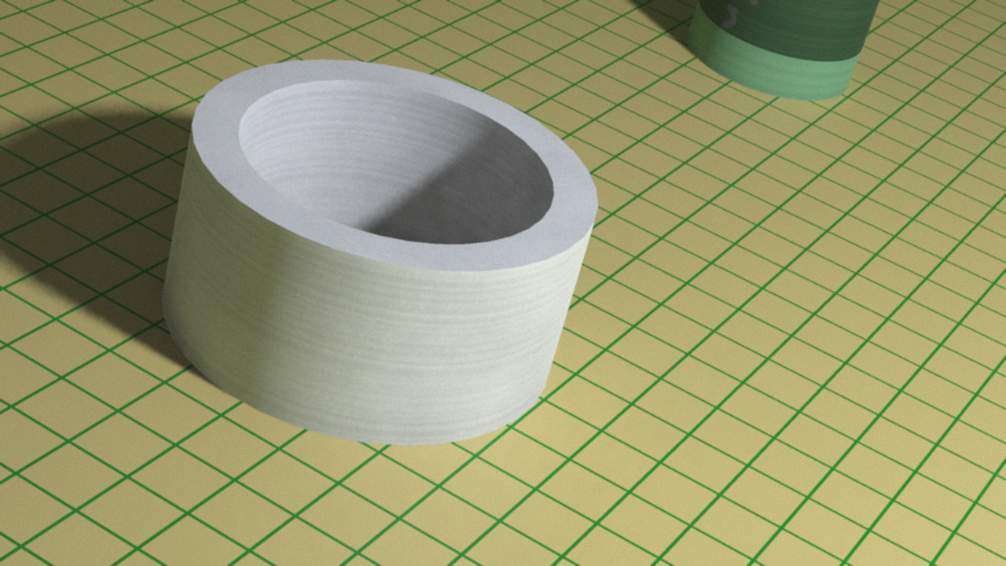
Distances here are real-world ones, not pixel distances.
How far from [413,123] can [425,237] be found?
3.2 centimetres

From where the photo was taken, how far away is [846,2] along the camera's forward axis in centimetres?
65.9

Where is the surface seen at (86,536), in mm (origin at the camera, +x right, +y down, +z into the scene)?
(-85, 52, 406)

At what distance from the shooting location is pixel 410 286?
433 mm

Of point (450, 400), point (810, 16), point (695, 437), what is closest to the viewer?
point (450, 400)

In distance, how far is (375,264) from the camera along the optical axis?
1.411 ft

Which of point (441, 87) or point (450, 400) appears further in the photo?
point (441, 87)

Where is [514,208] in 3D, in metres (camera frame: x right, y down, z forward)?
(0.003, -0.019, 0.501)

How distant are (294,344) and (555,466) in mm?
68

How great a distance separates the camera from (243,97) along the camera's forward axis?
478 millimetres

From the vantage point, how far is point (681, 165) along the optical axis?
613 mm

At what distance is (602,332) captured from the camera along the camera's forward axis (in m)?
0.52

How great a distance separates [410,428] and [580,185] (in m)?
0.07

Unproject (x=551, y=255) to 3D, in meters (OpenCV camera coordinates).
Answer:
(0.011, -0.006, 0.449)

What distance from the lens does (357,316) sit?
43.7 cm

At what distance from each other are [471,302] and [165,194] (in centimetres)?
12.2

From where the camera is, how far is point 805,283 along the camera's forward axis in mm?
568

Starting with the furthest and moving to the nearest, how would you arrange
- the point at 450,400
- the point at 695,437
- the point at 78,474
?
the point at 695,437 → the point at 450,400 → the point at 78,474

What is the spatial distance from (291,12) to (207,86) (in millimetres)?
66

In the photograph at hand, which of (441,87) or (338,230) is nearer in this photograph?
(338,230)

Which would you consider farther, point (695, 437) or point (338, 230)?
point (695, 437)

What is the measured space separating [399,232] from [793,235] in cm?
13.1

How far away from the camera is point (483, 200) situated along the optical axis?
50.9 cm
